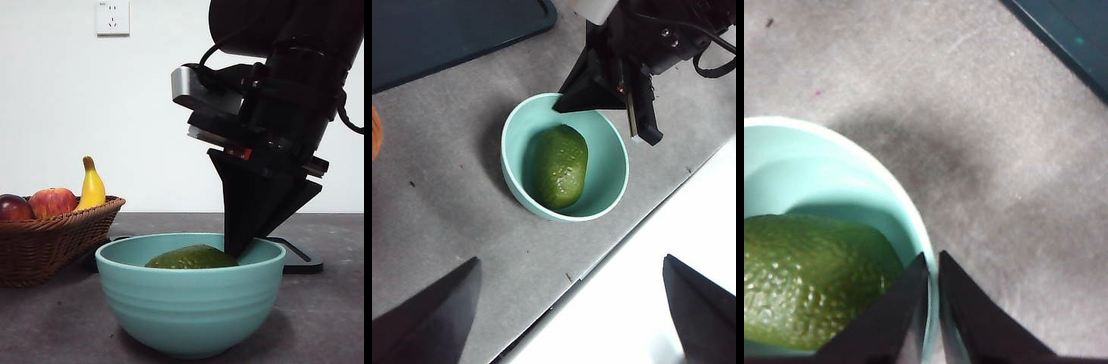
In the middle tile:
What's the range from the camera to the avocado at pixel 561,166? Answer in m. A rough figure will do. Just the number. 0.30
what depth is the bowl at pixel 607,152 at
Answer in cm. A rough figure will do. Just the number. 34
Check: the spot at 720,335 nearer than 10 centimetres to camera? Yes
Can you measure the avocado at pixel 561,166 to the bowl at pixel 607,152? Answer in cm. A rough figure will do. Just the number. 6
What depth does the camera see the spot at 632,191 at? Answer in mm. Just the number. 384
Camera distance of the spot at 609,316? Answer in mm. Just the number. 321
